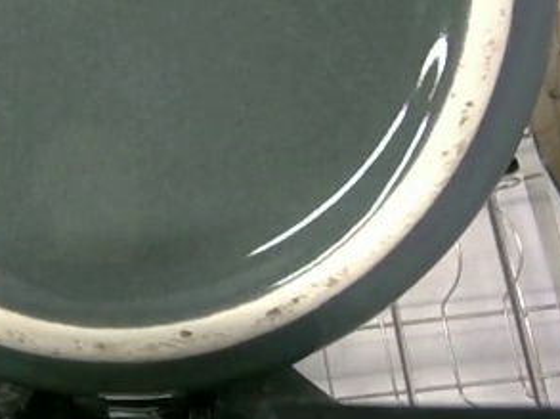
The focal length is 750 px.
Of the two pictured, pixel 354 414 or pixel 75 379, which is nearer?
pixel 354 414

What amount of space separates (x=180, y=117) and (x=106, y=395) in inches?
1.23

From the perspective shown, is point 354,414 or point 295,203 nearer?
point 354,414

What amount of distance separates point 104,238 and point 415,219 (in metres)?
0.032

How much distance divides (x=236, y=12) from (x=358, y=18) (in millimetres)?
12

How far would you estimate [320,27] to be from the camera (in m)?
0.077

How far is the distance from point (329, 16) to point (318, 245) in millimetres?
23

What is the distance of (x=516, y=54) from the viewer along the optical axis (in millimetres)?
78

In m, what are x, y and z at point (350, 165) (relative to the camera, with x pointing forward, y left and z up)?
(0.079, -0.007, 0.005)

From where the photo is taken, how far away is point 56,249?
7.6cm

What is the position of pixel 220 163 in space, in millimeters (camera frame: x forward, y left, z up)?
(77, 6, 5)

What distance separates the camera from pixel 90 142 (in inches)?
2.94

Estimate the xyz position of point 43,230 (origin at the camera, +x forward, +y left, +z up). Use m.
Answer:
(0.075, 0.024, -0.002)

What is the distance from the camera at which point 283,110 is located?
0.077 meters

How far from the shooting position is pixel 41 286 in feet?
0.248

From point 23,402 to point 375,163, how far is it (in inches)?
1.72

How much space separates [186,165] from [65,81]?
0.049ft

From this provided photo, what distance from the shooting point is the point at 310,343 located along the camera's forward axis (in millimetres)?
82

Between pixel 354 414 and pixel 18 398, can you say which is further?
pixel 18 398

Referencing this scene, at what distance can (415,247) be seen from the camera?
8.1 centimetres

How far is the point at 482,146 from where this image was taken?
0.079 meters
